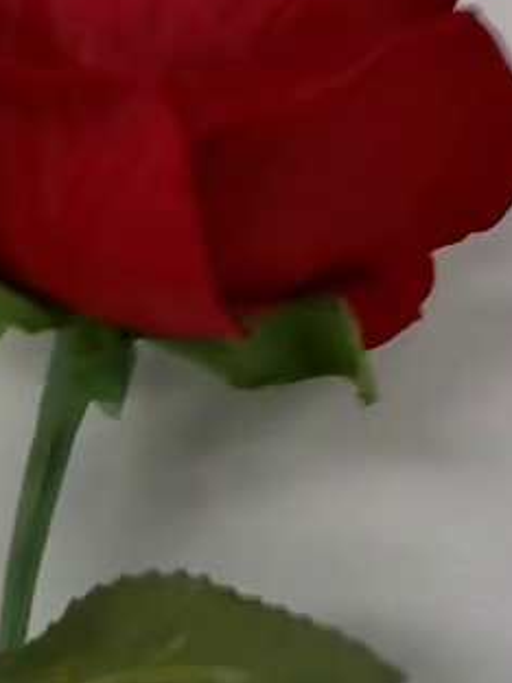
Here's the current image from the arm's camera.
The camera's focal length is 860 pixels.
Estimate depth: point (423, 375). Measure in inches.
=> 5 inches
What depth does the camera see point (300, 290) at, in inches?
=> 4 inches
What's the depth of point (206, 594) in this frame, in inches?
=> 4 inches
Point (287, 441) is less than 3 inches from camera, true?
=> no
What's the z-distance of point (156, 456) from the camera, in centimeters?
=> 14 centimeters
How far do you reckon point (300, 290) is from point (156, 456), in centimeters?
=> 5 centimeters
